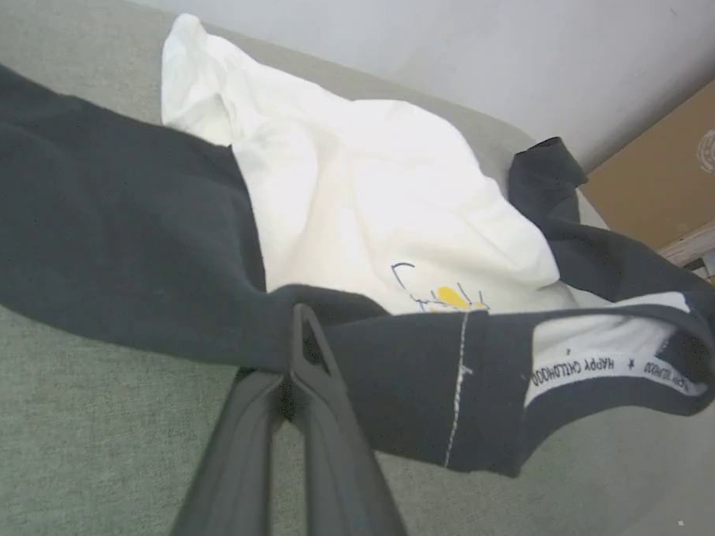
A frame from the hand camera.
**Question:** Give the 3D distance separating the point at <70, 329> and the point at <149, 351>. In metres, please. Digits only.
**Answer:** 0.034

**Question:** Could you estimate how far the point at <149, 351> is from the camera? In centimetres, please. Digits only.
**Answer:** 15.4

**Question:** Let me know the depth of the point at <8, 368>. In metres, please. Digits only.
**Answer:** 0.128

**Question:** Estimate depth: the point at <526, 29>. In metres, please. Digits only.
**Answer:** 0.666

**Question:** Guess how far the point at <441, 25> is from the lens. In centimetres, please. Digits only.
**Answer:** 60.2

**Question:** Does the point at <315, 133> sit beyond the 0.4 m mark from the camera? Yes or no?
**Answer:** no

